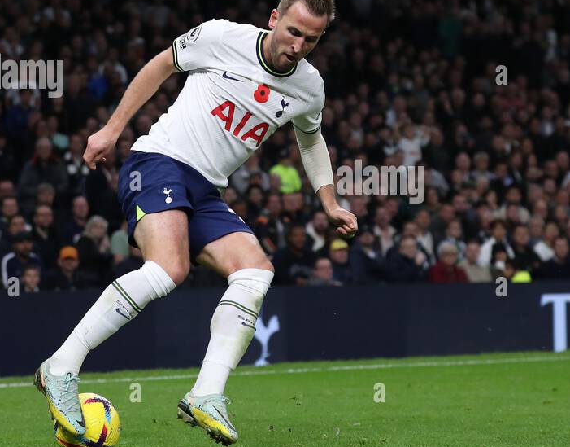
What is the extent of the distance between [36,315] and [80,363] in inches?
304

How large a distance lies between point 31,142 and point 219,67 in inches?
378

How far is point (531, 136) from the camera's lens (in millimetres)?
21354

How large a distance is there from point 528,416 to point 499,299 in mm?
7864

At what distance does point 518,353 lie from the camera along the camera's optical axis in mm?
16833

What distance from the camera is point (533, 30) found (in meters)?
24.1

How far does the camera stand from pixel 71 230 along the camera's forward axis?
49.8 feet

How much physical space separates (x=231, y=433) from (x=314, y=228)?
1020cm

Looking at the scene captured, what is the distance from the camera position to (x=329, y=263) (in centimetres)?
1641

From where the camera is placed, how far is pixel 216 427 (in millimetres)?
6803

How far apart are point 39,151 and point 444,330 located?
501 centimetres

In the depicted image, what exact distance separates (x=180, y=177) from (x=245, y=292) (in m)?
0.68

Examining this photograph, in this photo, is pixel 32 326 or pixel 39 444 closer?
pixel 39 444

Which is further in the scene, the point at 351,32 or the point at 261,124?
the point at 351,32

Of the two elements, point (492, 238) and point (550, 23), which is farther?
point (550, 23)

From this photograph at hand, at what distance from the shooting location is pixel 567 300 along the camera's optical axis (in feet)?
57.4

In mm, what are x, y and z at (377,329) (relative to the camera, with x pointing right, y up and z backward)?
(1045, -1193, -16533)

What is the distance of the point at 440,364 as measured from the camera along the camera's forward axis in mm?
15329

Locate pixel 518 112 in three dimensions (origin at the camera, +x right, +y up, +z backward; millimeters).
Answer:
(3457, 1641, -21598)

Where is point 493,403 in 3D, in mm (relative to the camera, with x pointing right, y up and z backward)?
(1497, -1289, -10459)

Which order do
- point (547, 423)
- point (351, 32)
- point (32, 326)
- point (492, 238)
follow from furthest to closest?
point (351, 32), point (492, 238), point (32, 326), point (547, 423)

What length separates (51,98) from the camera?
17.3 m

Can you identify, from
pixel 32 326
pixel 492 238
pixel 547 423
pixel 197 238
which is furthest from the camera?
pixel 492 238
